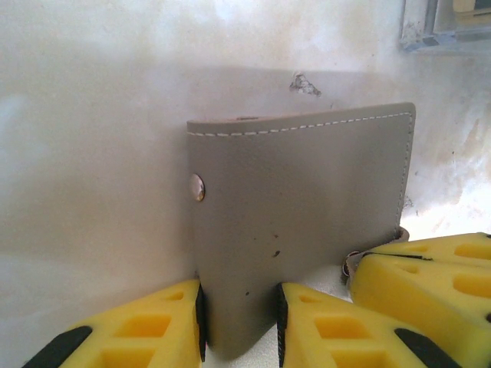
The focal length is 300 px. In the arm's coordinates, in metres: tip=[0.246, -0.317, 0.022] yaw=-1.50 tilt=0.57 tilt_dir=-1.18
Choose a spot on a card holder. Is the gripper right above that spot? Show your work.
Card holder: pixel (299, 214)
Where the gripper would land: (243, 296)
Gap right in the picture ≈ 0.012 m
Gap up in the picture ≈ 0.027 m
Picture right, in the arm's axes = (cos(yaw), sin(yaw)) = (cos(-1.50), sin(-1.50)) = (0.071, -0.997)
Picture up, in the arm's axes = (-sin(yaw), cos(yaw)) = (0.997, 0.071)
Move = gap right * picture right + gap up * picture up = 0.012 * (0.071, -0.997) + 0.027 * (0.997, 0.071) = (0.028, -0.010) m
Goal = tip + move = (0.246, -0.317) + (0.028, -0.010) = (0.274, -0.327) m
Length of the move = sqrt(0.028^2 + (-0.010)^2) = 0.030 m
Lined up (within 0.02 m)? 0.030 >= 0.02, so no
